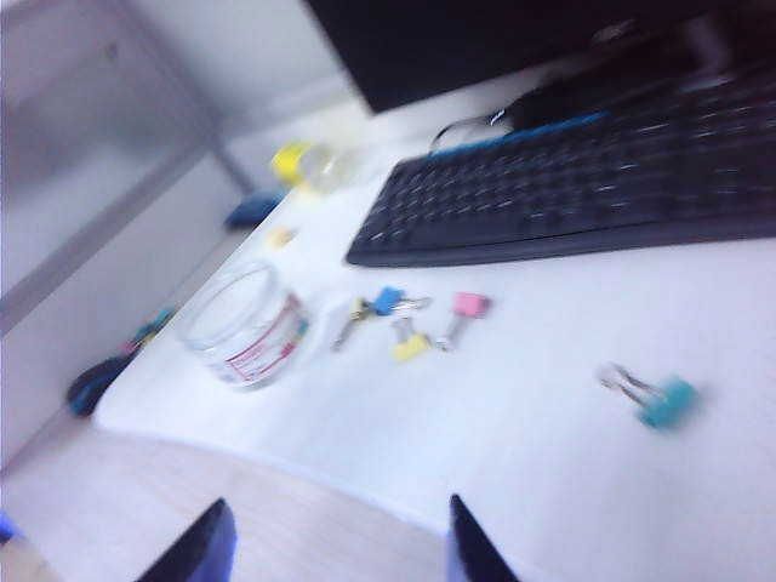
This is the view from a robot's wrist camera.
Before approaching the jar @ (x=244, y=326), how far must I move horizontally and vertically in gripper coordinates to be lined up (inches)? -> 4.6 left and 6.8 down
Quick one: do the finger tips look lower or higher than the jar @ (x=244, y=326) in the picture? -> lower
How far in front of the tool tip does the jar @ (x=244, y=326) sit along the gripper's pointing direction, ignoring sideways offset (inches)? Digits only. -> 11.6
